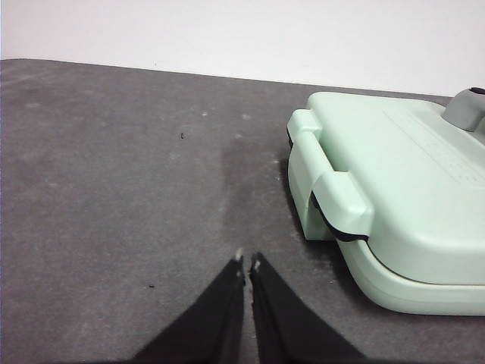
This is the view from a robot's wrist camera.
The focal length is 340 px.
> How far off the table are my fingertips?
115 mm
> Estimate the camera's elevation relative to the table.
207 mm
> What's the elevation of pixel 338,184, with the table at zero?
77 mm
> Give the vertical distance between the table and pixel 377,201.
82 mm
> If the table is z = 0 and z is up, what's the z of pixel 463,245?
82 mm
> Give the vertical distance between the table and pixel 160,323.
0 mm
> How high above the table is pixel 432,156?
88 mm
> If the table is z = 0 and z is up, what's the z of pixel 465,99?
116 mm
